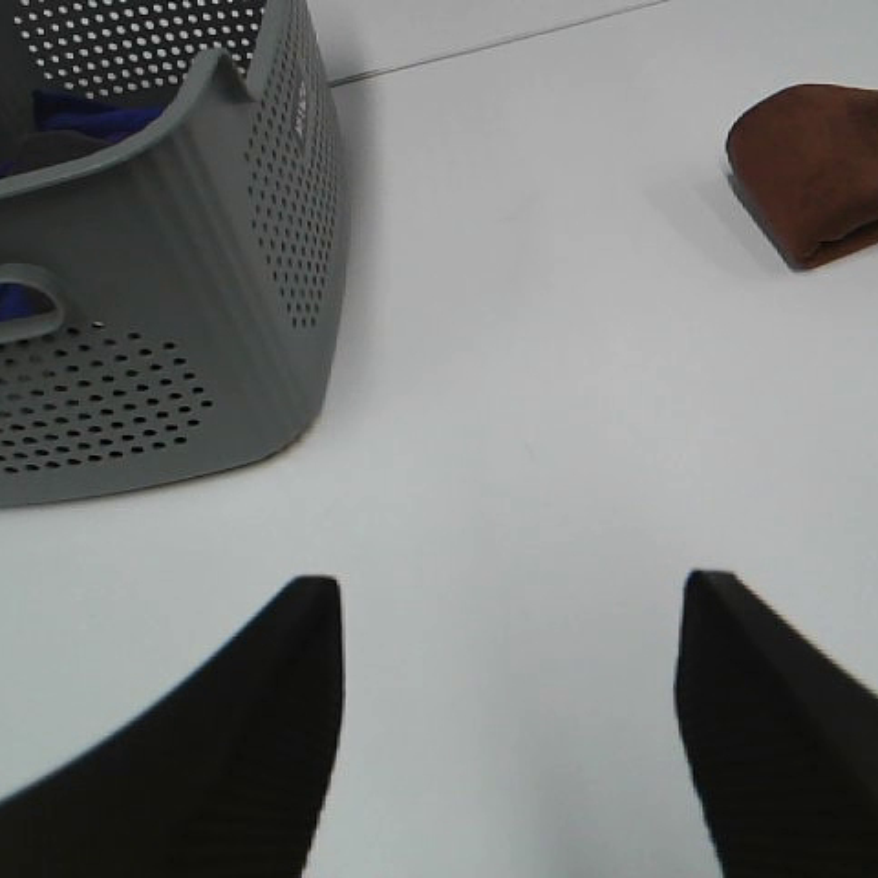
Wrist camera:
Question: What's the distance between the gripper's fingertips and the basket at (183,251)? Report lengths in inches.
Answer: 11.1 inches

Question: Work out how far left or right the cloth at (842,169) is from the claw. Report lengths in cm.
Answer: right: 18.6 centimeters

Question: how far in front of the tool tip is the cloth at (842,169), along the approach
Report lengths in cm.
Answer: 39.6 centimeters

